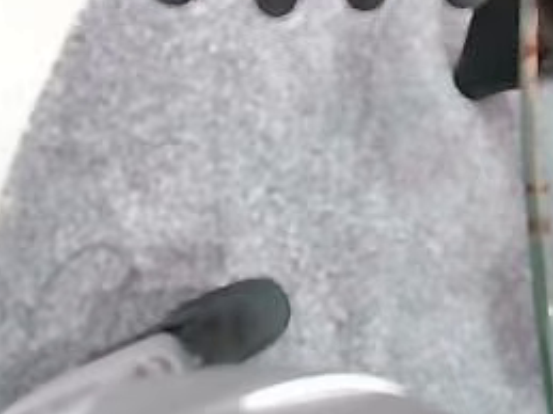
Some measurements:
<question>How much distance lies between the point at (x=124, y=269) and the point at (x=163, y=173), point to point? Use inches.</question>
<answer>around 3.9 in</answer>
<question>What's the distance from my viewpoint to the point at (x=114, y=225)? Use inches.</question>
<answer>around 25.9 in</answer>
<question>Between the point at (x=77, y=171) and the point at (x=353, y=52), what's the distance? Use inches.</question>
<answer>around 12.3 in</answer>
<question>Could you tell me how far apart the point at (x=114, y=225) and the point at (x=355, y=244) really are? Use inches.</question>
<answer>around 9.4 in</answer>
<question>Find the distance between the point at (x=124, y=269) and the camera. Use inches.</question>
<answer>around 25.6 in</answer>
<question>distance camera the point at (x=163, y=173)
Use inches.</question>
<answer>around 26.2 in</answer>
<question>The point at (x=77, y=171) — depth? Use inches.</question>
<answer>around 26.1 in</answer>
